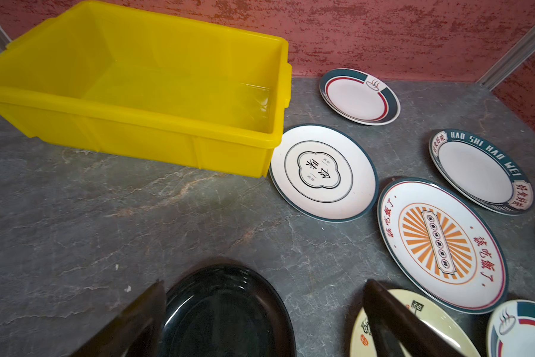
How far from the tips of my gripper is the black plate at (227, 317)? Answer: 15.5 centimetres away.
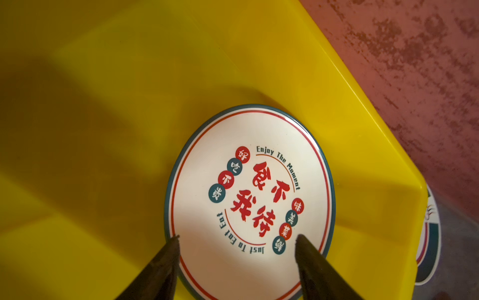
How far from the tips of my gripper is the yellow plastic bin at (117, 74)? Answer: 17.8 centimetres away.
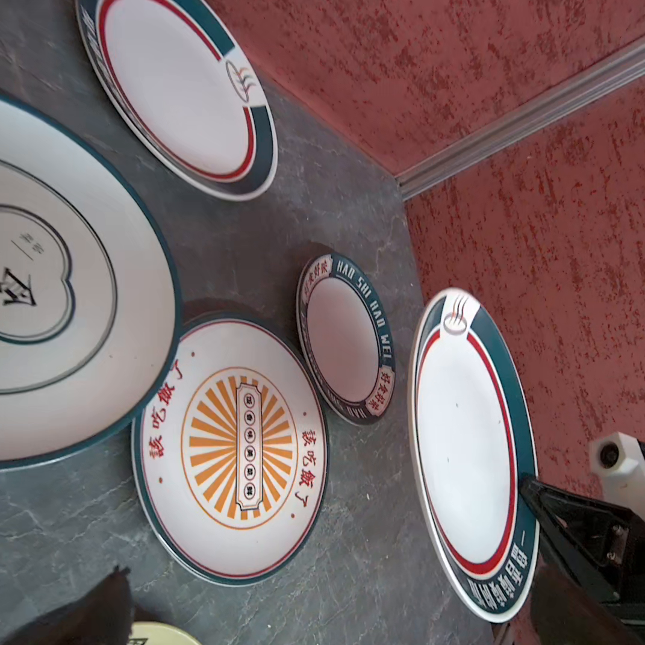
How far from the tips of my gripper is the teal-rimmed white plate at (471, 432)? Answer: 20.3 centimetres away.
